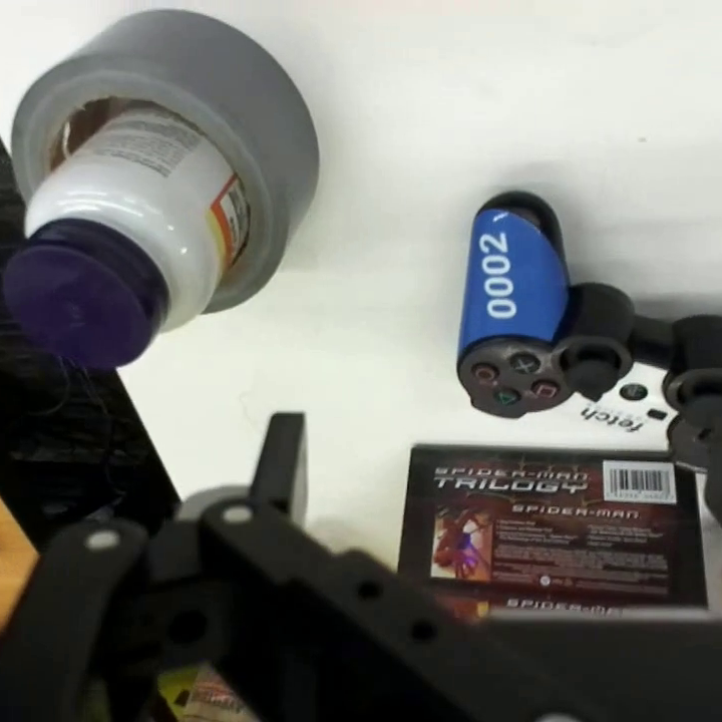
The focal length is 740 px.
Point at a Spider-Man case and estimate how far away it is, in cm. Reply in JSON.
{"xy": [546, 529], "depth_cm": 34.6}
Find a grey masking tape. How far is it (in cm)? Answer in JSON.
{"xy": [170, 58], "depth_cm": 24.3}
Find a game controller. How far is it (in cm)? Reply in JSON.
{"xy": [559, 342], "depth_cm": 27.0}
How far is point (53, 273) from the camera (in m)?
0.215
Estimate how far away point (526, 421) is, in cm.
36.3
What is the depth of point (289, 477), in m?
0.127
